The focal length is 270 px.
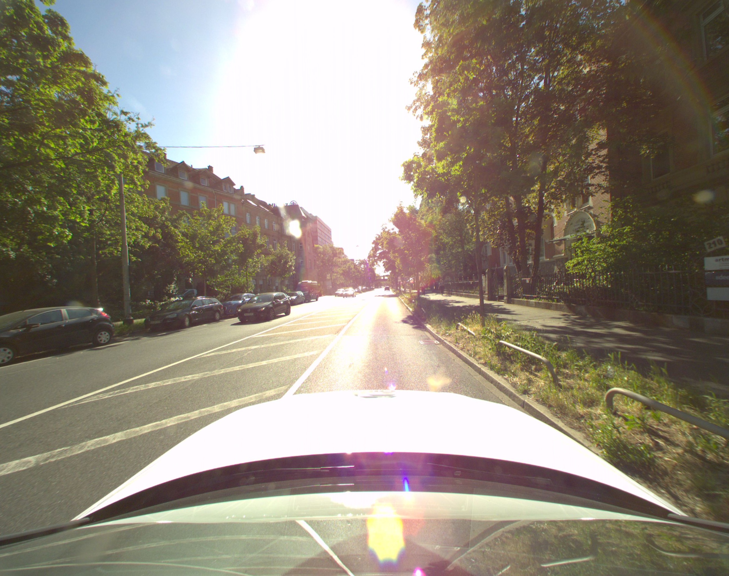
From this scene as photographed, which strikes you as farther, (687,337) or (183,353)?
(183,353)

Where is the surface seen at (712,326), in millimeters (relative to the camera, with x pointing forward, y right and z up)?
(5253, 6598, -761)

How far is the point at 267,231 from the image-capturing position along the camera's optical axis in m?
49.7

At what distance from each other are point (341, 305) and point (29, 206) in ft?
58.9

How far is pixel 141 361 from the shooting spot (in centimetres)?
643

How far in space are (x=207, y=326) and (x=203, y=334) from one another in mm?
3089

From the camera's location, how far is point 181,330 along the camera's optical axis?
41.4ft

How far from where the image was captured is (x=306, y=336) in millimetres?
8982

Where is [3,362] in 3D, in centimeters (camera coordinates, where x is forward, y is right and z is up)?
(708, -949, -195)

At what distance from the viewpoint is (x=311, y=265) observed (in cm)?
6435

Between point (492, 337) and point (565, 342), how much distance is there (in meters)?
1.40

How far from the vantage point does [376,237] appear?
54736 millimetres

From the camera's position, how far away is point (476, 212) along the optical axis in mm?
7057

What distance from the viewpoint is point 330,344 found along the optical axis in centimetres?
747

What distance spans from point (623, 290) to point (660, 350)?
577 cm

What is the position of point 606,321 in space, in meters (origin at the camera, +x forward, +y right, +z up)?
(7.42, 6.44, -0.93)

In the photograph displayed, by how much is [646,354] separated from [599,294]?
199 inches

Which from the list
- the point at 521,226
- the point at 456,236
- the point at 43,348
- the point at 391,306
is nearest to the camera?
the point at 43,348

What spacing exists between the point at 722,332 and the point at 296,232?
6228cm

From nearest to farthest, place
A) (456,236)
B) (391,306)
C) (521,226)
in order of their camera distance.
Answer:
1. (521,226)
2. (391,306)
3. (456,236)

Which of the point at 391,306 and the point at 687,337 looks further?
the point at 391,306

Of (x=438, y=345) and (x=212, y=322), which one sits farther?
(x=212, y=322)

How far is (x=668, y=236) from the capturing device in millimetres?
8308
